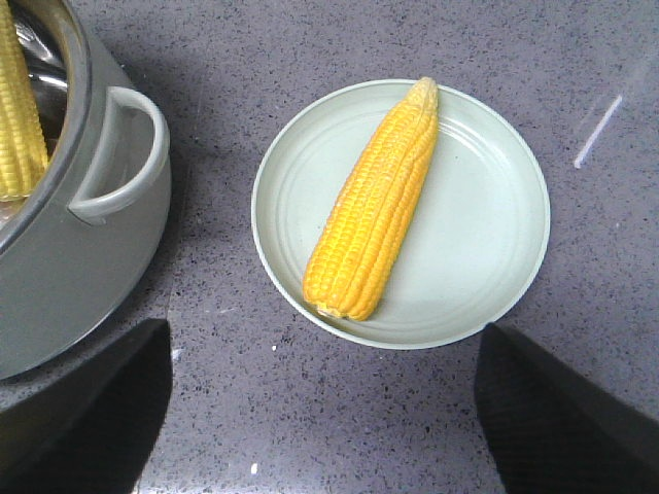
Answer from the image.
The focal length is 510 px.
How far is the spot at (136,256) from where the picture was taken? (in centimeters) 31.8 cm.
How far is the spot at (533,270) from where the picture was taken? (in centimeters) 32.3 cm.
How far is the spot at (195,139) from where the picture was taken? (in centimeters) 40.8 cm.
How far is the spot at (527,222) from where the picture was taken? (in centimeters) 34.0 cm.
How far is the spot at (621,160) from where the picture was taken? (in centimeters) 37.8 cm.
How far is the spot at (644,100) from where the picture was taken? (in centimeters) 39.6 cm.
